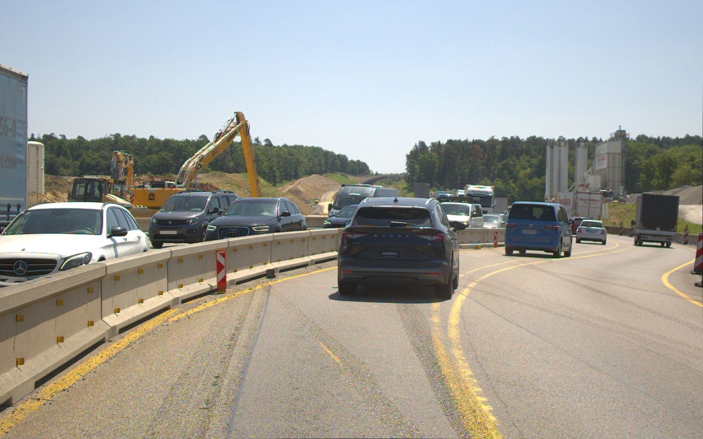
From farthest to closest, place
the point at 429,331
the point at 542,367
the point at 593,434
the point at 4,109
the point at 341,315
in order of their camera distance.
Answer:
1. the point at 4,109
2. the point at 341,315
3. the point at 429,331
4. the point at 542,367
5. the point at 593,434

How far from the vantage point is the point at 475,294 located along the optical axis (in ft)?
70.7

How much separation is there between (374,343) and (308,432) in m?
5.17

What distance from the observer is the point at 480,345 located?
1354 centimetres

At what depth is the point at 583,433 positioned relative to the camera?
8.47 metres

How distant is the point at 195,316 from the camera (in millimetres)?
15963

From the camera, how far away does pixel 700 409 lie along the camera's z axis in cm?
966

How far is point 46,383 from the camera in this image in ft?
32.7

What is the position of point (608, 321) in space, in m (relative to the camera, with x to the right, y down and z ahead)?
(3.57, 1.46, 17.30)

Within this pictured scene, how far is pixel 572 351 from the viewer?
13441 mm

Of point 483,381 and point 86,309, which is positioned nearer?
point 483,381

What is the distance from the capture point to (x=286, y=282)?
2265cm

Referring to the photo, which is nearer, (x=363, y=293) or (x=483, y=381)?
(x=483, y=381)

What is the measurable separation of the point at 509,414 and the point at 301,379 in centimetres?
230

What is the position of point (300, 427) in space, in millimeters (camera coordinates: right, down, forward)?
(-322, 1400, 8306)

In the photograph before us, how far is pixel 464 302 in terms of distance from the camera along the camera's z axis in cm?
1933

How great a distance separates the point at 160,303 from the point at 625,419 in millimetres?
8070

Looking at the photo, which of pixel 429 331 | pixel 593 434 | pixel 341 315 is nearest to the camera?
pixel 593 434

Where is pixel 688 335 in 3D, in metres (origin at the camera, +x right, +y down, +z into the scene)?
(4.24, 1.50, 15.68)

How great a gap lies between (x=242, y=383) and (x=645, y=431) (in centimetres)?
337

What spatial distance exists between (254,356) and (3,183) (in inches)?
478

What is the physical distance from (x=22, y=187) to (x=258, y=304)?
7.93 meters
